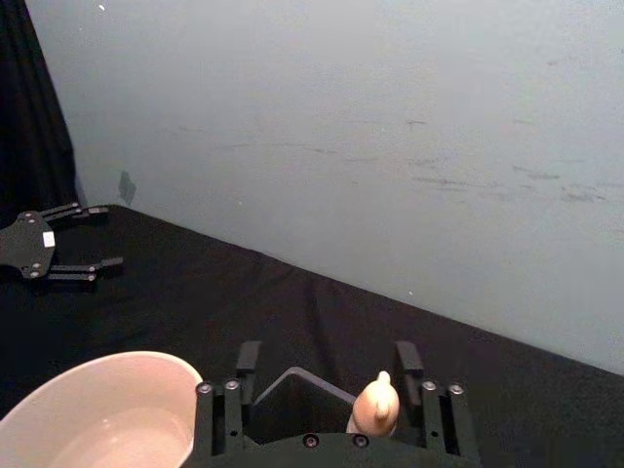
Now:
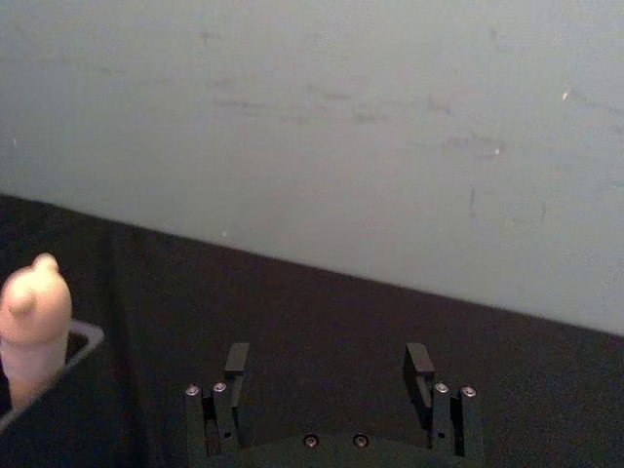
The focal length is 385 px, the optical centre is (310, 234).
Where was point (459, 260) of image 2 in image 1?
out of view
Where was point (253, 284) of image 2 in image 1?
[446, 349]
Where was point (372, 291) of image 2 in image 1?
[576, 372]
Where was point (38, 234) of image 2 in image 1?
[257, 281]
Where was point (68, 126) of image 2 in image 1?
[282, 193]
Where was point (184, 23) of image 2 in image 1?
[393, 113]
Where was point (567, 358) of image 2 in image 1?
out of view
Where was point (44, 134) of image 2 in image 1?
[262, 198]
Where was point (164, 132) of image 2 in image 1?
[364, 201]
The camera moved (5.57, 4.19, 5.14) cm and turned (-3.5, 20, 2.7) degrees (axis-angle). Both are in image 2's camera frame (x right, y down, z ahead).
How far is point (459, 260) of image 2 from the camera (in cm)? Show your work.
Same point in image 1: out of view, so can't triangulate
Depth ~ 38.4 cm
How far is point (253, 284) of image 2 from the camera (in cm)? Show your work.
Same point in image 1: (446, 349)
Lens distortion: small
Corrected for the turn = (446, 349) rotated by (3.5, -20, -2.7) degrees = (310, 315)
Disparity in x = 310 - 253 = 57 px
Pixels from centre = 310 - 310 = 0 px
Depth = (focal length * move right - pixels from centre * move ahead) / disparity = (385 * 5.57 - 0 * 5.14) / 57 = (2144.45 - 0) / 57 = 2144.45 / 57 = 37.6 cm
